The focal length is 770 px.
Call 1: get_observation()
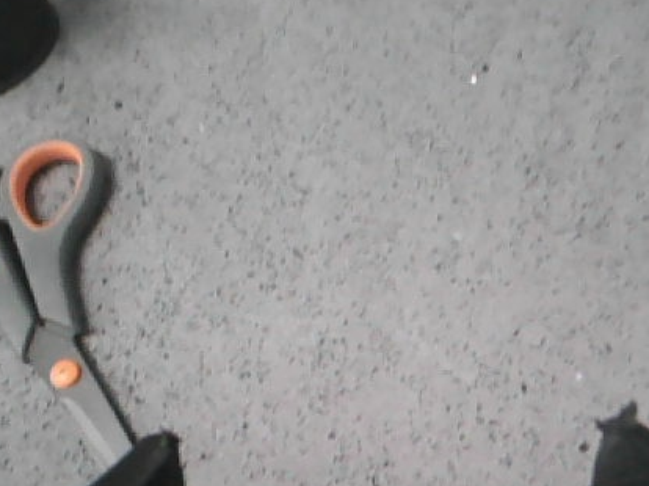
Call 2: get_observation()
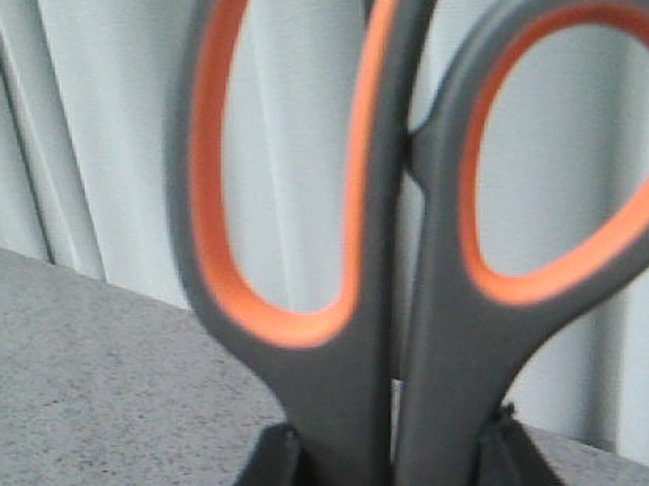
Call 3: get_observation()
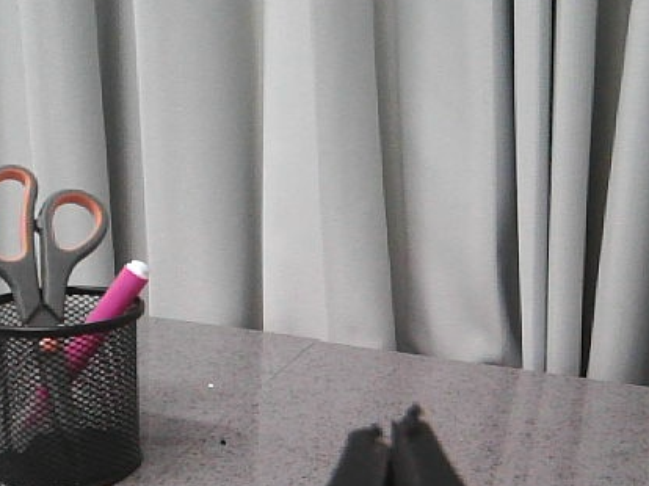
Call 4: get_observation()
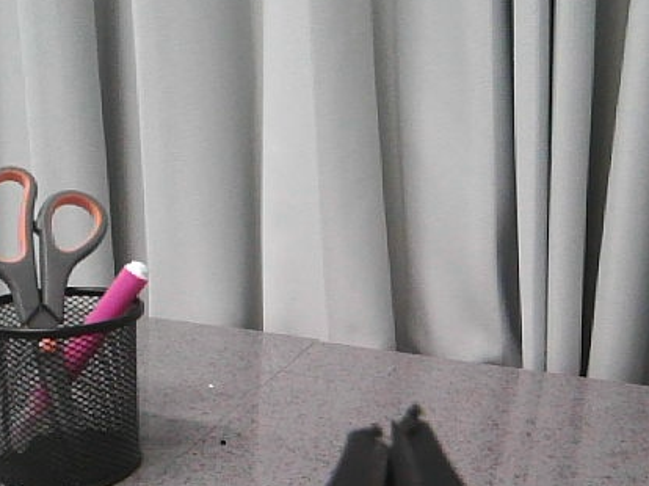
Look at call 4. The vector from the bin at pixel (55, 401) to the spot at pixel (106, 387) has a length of 2.7 centimeters.
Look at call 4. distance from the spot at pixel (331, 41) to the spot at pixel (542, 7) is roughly 17.3 centimeters
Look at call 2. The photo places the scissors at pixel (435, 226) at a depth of 10.6 centimeters.
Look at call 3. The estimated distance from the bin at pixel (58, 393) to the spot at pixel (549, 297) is 40.6 centimeters.
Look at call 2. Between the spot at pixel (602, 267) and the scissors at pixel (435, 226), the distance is 2.8 centimeters.
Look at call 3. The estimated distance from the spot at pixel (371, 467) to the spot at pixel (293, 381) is 52.0 centimeters.
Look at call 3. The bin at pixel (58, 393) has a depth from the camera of 43.2 centimeters.
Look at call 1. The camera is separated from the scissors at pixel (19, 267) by 31.0 centimeters.
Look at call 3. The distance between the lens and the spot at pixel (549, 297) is 65.3 centimeters.
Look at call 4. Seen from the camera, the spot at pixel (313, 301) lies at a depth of 70.9 centimeters.
